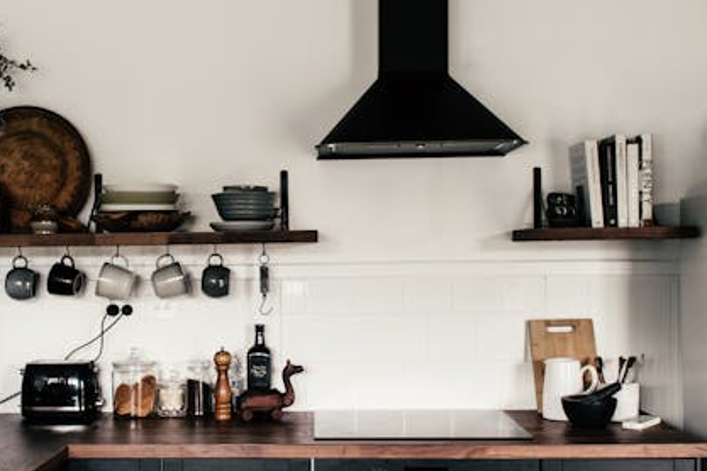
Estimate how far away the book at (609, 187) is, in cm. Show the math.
Edge pixels: (607, 137), (609, 227)
Actual size: about 28.8 cm
Apparent size = sqrt((609 - 607)^2 + (227 - 137)^2) = 90 px
Focal length: about 1140 px
Distance from the camera = focal length * actual size / apparent size = 1140 * 28.8 / 90 = 364.8 cm
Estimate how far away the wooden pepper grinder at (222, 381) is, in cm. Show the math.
Edge pixels: (223, 349), (223, 423)
Actual size: about 23.8 cm
Apparent size = 423 - 349 = 74 px
Distance from the camera = focal length * actual size / apparent size = 1140 * 23.8 / 74 = 366.6 cm
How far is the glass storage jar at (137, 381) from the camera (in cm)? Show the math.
Edge pixels: (135, 350), (136, 419)
Actual size: about 22.5 cm
Apparent size = sqrt((136 - 135)^2 + (419 - 350)^2) = 69 px
Distance from the camera = focal length * actual size / apparent size = 1140 * 22.5 / 69 = 371.7 cm
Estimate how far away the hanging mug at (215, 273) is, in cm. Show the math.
Edge pixels: (216, 253), (214, 299)
Actual size: about 15.1 cm
Apparent size = sqrt((216 - 214)^2 + (299 - 253)^2) = 46 px
Distance from the camera = focal length * actual size / apparent size = 1140 * 15.1 / 46 = 374.2 cm
